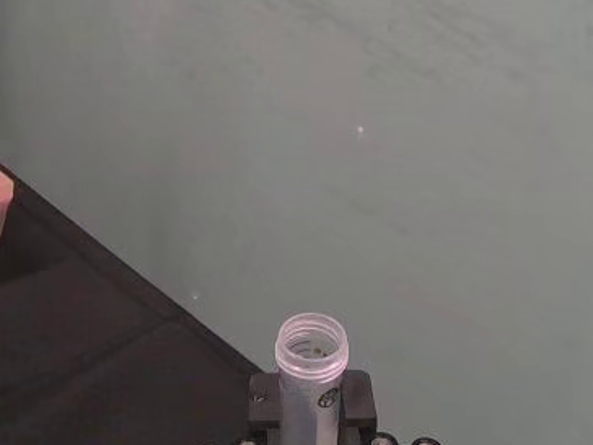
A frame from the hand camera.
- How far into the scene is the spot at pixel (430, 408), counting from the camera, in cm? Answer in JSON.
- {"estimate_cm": 79.3}
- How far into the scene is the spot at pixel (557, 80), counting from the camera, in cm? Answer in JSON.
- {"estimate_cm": 61.6}
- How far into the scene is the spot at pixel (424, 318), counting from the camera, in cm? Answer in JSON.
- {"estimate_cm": 76.3}
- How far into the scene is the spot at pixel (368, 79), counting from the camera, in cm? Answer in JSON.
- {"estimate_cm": 71.4}
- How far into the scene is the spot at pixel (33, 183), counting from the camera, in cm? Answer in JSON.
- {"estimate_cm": 104.4}
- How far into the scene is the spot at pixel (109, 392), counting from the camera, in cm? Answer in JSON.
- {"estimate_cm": 38.4}
